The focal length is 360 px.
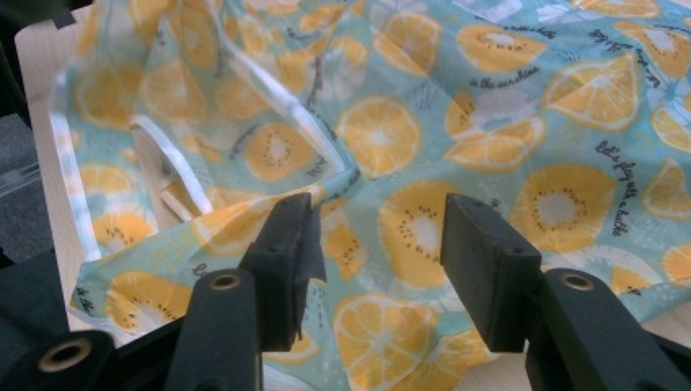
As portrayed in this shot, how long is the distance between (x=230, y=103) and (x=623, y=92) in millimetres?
238

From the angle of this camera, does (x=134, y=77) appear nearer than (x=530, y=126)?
No

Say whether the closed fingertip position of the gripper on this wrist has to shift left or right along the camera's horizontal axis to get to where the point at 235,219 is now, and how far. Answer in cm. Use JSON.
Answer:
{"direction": "left", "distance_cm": 5.4}

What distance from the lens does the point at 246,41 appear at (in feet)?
0.91

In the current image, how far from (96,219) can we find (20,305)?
141 mm

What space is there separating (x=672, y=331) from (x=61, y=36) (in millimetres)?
536

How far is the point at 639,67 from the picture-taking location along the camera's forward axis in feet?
0.57

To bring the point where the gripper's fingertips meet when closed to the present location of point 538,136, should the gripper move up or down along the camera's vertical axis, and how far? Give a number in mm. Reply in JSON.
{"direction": "up", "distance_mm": 35}

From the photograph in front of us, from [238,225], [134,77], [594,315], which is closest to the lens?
[594,315]

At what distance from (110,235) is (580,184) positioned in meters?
0.26

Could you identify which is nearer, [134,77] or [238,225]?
[238,225]

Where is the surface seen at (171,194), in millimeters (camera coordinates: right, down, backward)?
(-115, 0, -234)

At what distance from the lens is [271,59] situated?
0.883 feet

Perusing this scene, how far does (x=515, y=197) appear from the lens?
0.17m

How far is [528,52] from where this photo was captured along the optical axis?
0.654 feet

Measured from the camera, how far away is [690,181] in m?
0.16

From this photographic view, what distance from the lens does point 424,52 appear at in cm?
23.0

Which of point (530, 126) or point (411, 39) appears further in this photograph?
point (411, 39)

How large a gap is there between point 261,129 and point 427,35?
0.13 meters

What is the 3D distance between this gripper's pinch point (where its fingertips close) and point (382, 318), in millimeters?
80

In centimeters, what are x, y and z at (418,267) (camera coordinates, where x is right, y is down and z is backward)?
(3.7, 3.7, -17.9)

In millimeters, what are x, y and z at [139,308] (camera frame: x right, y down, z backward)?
(-76, 42, -129)

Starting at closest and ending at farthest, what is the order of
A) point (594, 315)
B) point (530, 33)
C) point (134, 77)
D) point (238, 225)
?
1. point (594, 315)
2. point (238, 225)
3. point (530, 33)
4. point (134, 77)

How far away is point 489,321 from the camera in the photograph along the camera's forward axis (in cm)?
7.3

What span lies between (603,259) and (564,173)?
0.04 metres

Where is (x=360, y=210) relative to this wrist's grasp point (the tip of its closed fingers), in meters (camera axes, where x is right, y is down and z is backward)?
(0.000, 0.002, -0.072)

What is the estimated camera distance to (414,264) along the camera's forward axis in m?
0.18
